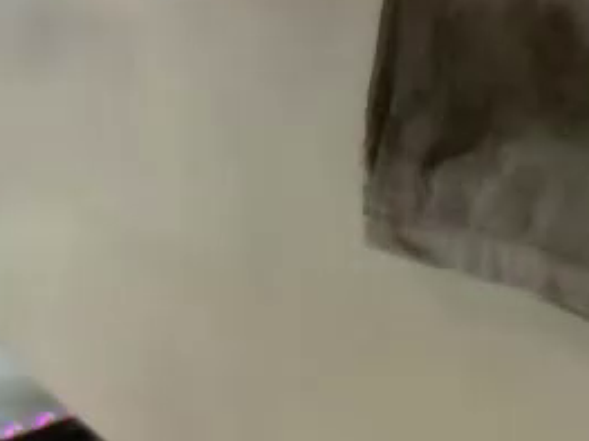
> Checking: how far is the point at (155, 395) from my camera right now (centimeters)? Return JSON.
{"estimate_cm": 52}
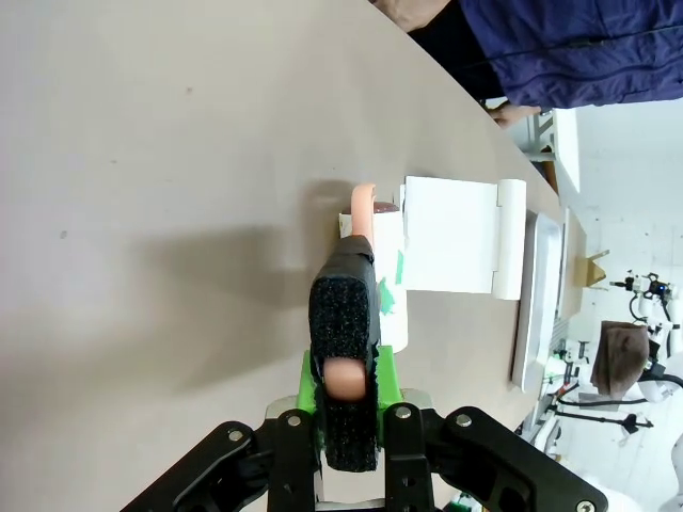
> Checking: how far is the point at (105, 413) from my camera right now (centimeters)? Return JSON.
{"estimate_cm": 15}
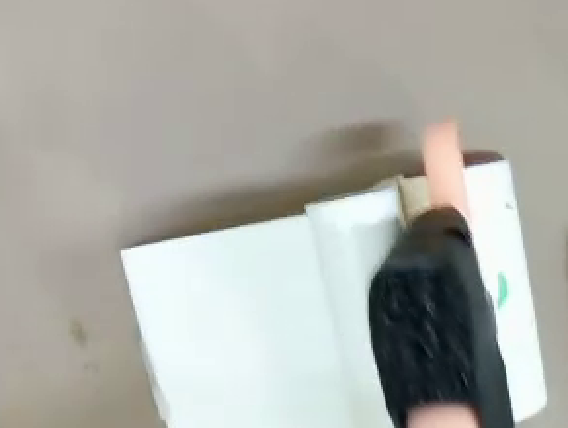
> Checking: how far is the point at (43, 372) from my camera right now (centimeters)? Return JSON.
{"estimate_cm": 25}
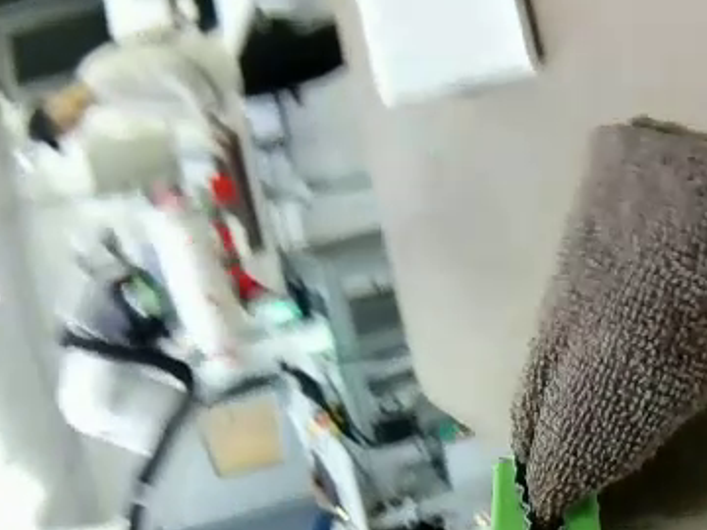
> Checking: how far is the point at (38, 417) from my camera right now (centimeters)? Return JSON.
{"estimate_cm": 448}
